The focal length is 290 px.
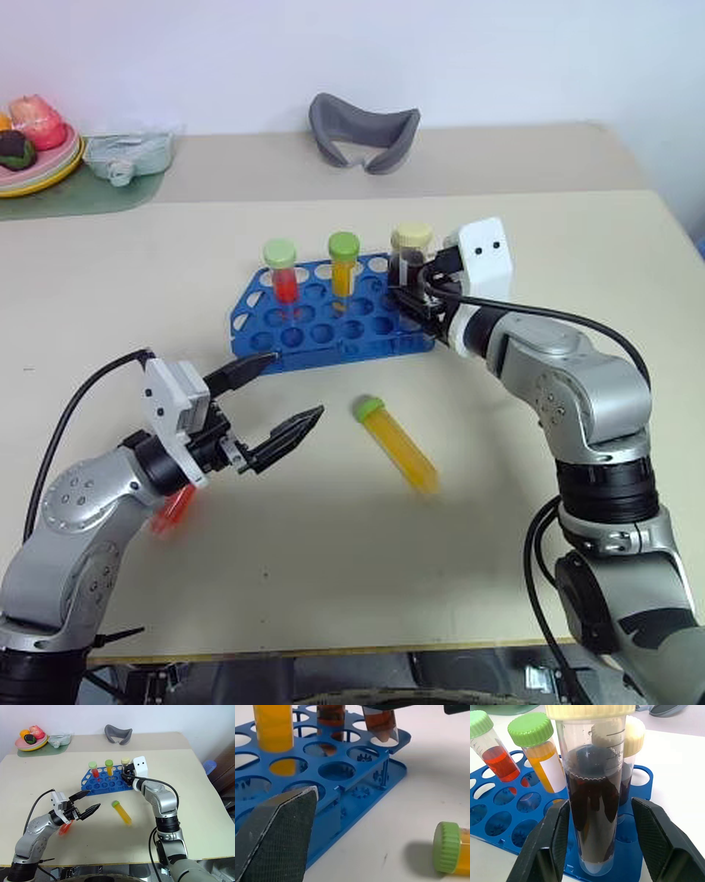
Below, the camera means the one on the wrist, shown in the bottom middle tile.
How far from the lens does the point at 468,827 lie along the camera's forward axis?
0.787 feet

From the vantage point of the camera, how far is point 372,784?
0.277m

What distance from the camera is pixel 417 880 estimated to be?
19.8 cm

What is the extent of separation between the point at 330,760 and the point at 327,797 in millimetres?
49

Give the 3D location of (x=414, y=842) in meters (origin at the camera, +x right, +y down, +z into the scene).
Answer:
(0.048, 0.038, 0.226)

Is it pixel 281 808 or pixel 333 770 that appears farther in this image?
pixel 333 770

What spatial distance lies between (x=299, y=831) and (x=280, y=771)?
0.153 m

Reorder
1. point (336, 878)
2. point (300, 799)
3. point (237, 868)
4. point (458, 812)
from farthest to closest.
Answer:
point (458, 812)
point (336, 878)
point (300, 799)
point (237, 868)

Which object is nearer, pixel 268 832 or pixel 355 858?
pixel 268 832

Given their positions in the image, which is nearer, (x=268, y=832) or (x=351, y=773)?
(x=268, y=832)

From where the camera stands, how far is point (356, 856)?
214mm

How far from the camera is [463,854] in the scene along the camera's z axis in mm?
187

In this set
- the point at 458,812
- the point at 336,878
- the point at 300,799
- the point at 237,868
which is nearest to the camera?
the point at 237,868

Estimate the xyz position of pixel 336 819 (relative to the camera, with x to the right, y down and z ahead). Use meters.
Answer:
(-0.011, 0.018, 0.212)

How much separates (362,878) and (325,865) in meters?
0.027

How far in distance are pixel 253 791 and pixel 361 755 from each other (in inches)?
3.60

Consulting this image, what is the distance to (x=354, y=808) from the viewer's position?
0.823 ft

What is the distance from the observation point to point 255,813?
3.02 inches

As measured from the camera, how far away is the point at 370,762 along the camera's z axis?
0.235 metres

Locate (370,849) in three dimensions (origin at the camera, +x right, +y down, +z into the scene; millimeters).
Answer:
(13, 41, 219)

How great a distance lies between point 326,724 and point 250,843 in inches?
8.97

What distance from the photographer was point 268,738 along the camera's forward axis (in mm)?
232

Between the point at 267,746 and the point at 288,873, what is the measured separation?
173mm
